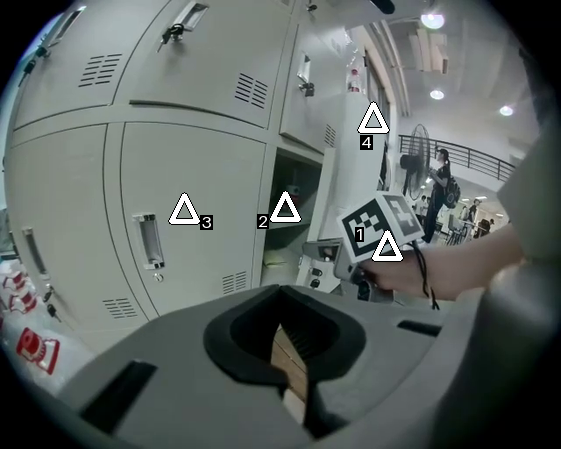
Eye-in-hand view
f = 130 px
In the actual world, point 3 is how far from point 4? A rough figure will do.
848 mm

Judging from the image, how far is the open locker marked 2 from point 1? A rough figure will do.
499 mm

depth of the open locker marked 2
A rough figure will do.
597 mm

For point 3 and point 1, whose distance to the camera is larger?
Point 3

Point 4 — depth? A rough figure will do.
468 mm

